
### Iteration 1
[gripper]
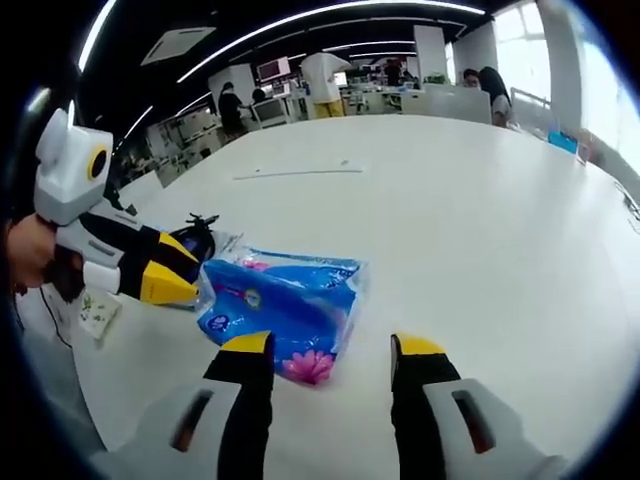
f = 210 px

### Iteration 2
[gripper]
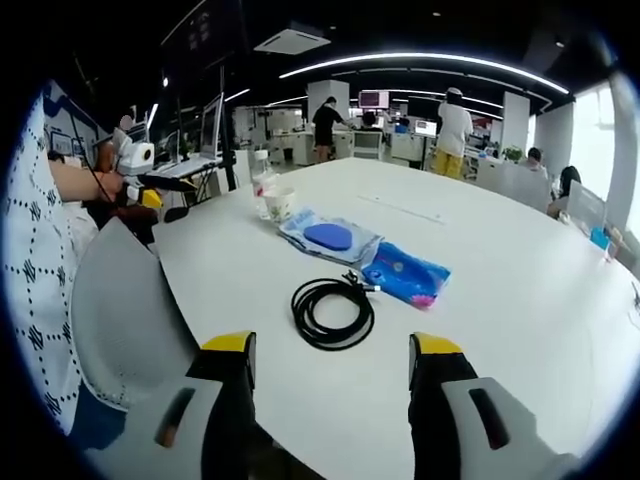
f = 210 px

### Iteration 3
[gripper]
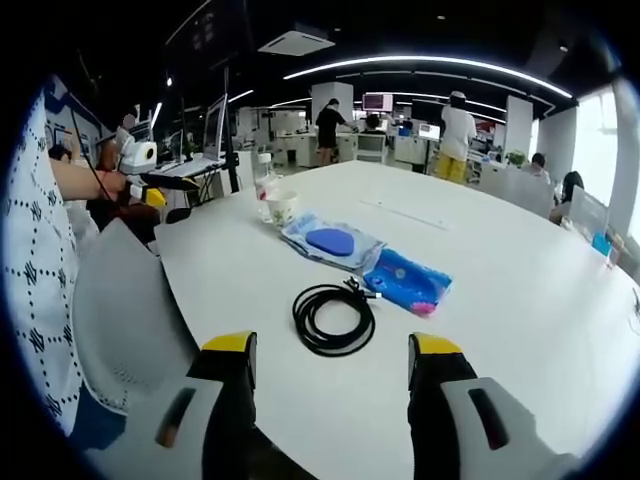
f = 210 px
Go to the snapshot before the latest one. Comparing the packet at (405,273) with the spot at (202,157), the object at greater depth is the spot at (202,157).
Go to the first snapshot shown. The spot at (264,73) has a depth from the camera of 2.492 m.
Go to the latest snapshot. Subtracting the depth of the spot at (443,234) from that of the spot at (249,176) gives 1.648 m.
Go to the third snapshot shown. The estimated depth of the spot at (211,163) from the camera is 0.624 m.
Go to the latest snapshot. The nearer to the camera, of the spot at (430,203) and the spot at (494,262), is the spot at (494,262).
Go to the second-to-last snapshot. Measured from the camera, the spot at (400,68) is 3.820 m away.
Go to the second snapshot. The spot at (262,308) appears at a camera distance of 0.293 m.
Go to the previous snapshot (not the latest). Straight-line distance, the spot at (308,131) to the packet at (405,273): 4.615 m.
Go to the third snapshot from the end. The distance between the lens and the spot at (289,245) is 0.231 m.
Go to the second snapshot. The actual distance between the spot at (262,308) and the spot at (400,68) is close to 6.109 m.
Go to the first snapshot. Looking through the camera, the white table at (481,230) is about 0.193 m away.
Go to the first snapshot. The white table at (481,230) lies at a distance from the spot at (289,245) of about 0.220 m.
